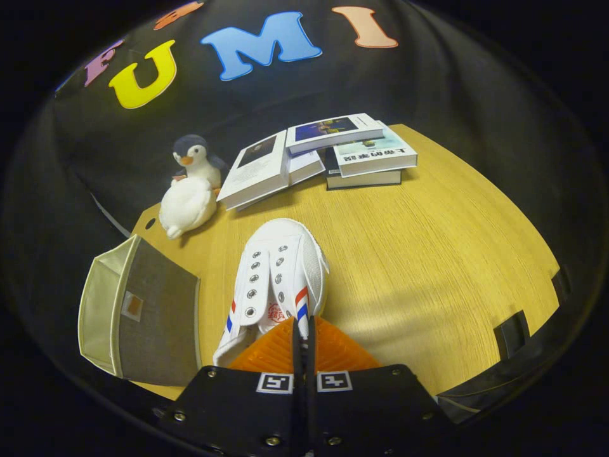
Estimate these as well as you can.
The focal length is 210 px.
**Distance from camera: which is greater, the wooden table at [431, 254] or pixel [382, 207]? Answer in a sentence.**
I'd go with pixel [382, 207].

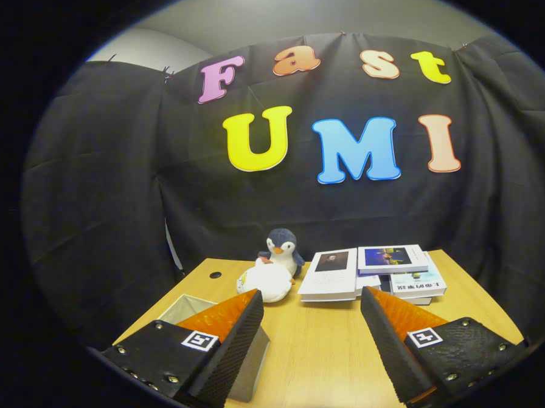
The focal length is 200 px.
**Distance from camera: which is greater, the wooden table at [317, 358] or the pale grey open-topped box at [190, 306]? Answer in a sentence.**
I'd go with the pale grey open-topped box.

